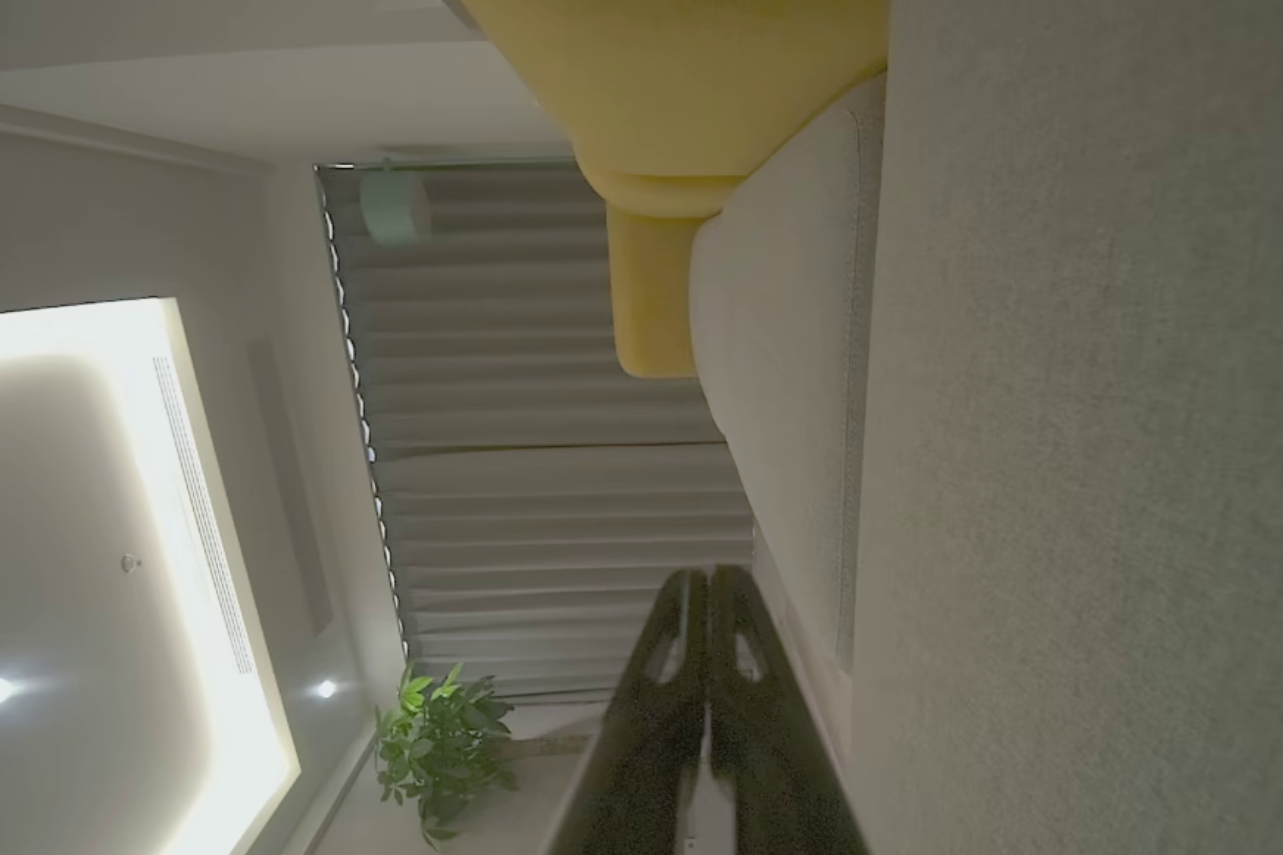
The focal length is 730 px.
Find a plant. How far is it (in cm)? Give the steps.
Position in the image: (439, 748)
Opposite edges: (442, 679), (448, 839)
Span in pixels = sqrt((448 - 442)^2 + (839 - 679)^2) = 160 px
True span ≈ 76.2 cm
Distance from the camera = focal length * true span / span in pixels = 730 * 76.2 / 160 = 347.7 cm
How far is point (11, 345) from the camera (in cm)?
203.2
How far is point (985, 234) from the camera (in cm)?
24.3
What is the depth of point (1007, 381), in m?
0.230
